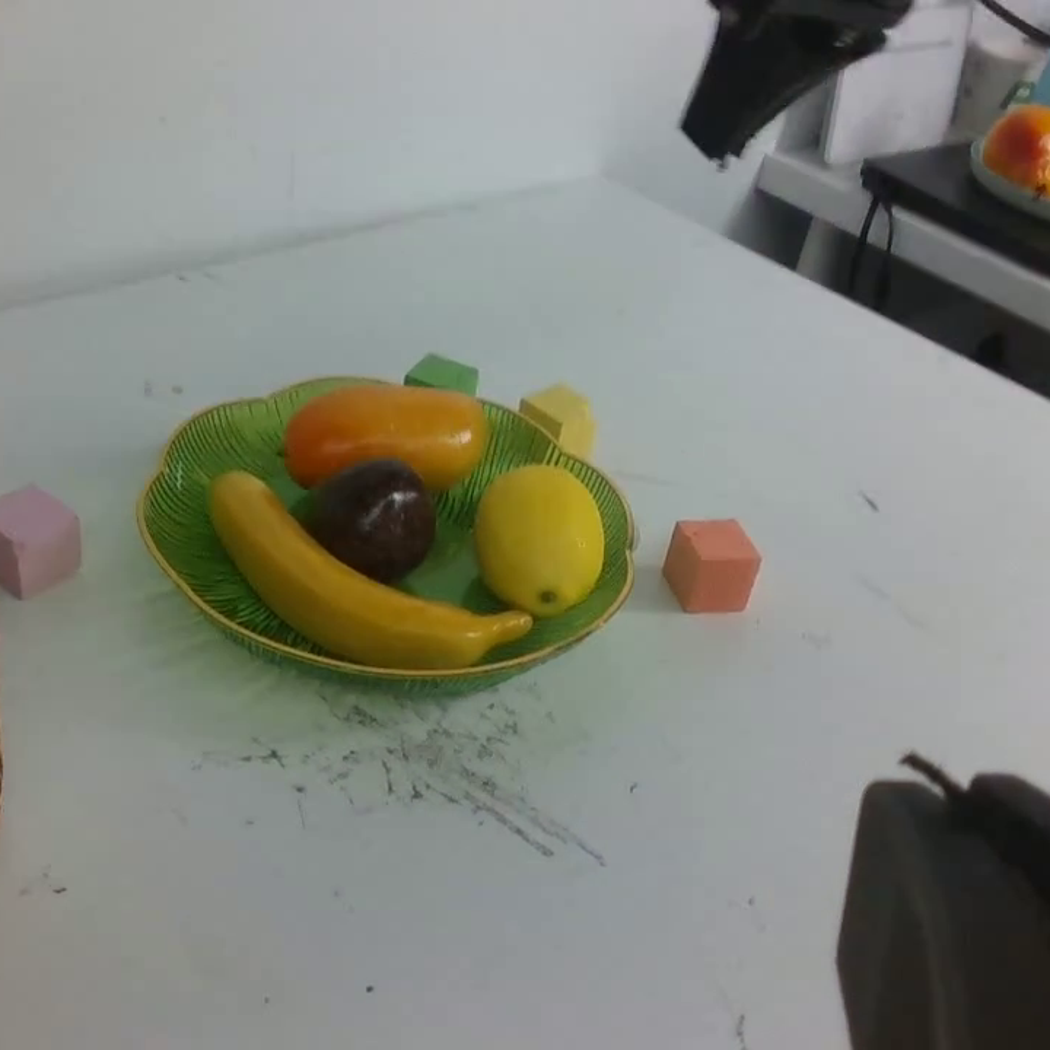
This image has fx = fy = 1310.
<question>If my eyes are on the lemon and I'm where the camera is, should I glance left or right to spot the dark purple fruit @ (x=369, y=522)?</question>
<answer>Left.</answer>
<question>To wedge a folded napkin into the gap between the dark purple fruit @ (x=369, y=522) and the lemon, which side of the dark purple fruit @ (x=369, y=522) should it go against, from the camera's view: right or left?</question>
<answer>Right.</answer>
